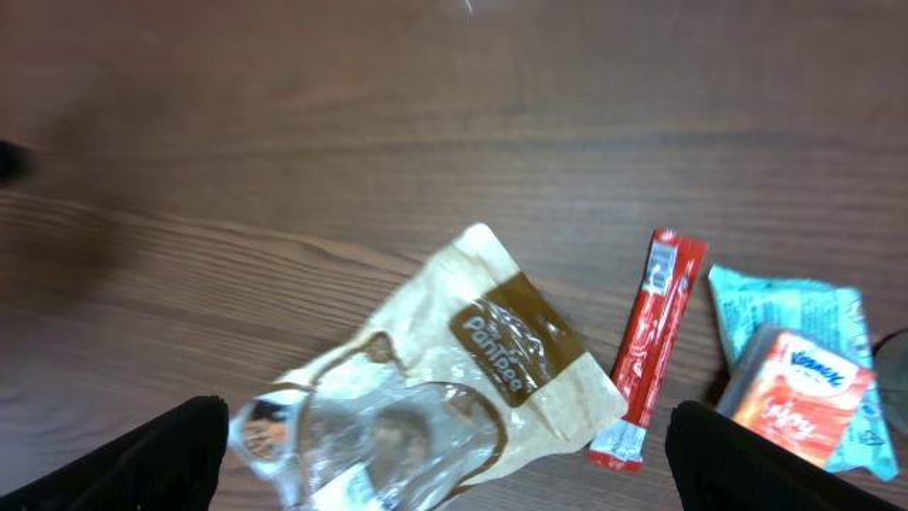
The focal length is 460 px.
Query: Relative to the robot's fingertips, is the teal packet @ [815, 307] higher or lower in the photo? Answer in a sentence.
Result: In the photo, the teal packet @ [815, 307] appears higher than the robot's fingertips.
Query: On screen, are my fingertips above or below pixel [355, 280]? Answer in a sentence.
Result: In the picture, the fingertips are below pixel [355, 280].
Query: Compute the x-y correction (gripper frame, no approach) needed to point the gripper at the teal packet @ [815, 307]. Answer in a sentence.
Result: Shift 20.6 cm to the right and 6.3 cm down.
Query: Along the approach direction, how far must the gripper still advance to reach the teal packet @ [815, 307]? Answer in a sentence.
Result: That'd be 15.2 cm.
